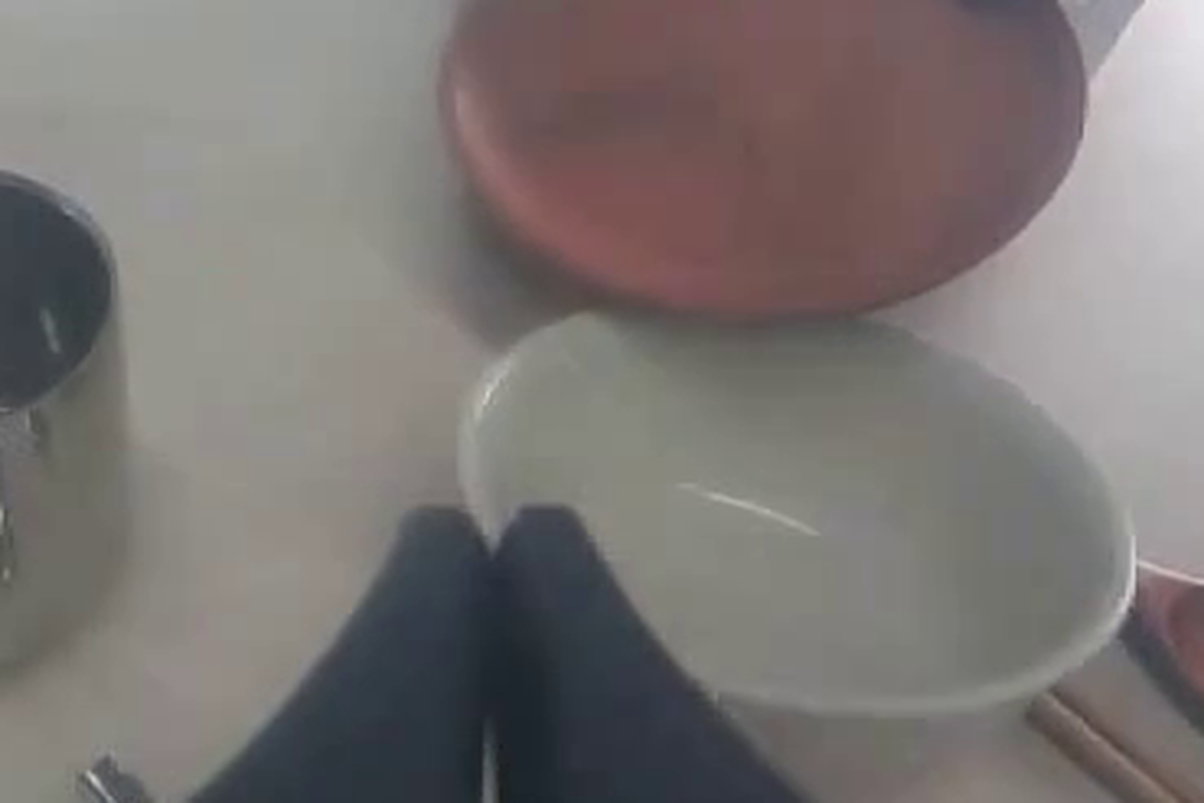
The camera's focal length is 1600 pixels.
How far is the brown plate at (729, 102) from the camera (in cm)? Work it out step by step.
Physical span ≈ 15.6 cm
Opposite edges: (442, 93), (1084, 93)
Span in the image = 1084 - 442 = 642 px
Depth = focal length · physical span / span in the image = 1600 · 15.6 / 642 = 38.9 cm
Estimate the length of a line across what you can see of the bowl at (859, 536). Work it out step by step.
Physical span ≈ 11.7 cm
Opposite edges: (558, 324), (1059, 678)
Span in the image = √((1059 - 558)² + (678 - 324)²) = 613 px
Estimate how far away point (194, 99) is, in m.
0.462
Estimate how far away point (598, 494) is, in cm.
34.6
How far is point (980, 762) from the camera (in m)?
0.335
